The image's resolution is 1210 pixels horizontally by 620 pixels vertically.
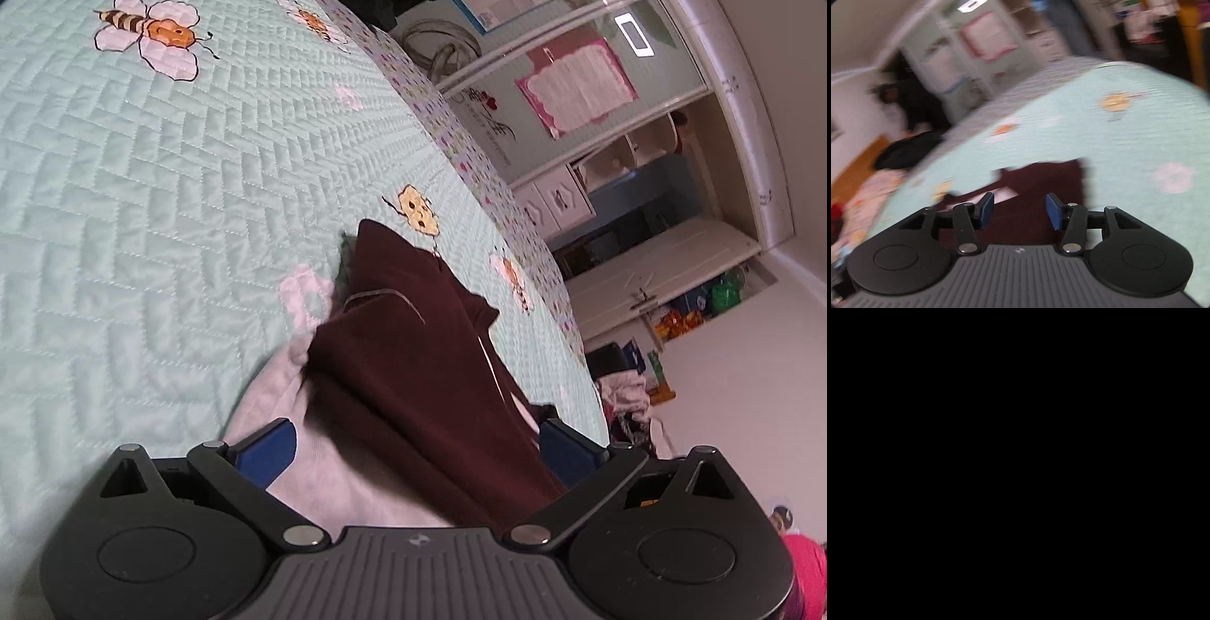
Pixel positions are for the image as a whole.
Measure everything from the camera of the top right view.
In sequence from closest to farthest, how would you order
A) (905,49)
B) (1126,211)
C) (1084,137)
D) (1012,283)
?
(1012,283), (1126,211), (1084,137), (905,49)

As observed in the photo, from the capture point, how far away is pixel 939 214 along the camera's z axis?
86 mm

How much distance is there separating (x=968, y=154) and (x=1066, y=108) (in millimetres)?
380

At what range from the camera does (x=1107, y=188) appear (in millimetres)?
189

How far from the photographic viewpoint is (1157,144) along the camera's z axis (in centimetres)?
17.4

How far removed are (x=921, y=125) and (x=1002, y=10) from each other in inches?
65.10

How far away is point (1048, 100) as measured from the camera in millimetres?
500

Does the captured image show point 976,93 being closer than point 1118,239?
No

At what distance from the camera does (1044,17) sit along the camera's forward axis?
1.69 metres

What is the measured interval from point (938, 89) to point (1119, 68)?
2.43 metres

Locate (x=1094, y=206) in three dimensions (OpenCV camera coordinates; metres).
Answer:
(0.083, 0.060, 0.183)

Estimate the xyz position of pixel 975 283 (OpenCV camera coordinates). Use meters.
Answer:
(-0.013, 0.037, 0.040)

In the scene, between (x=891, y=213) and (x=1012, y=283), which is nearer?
(x=1012, y=283)

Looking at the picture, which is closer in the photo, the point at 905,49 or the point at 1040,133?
the point at 1040,133

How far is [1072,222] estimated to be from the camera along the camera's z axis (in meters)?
0.07

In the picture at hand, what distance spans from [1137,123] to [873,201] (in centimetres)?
149.6

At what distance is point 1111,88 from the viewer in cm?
32.8

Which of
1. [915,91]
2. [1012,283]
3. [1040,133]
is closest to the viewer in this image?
[1012,283]

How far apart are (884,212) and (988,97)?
6.218 feet

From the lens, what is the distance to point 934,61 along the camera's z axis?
197.0 centimetres

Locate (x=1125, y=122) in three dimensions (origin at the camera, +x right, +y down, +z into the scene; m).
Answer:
(0.163, -0.049, 0.240)

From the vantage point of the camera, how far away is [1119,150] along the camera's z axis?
0.21 m

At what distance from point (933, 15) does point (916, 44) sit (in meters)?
0.49
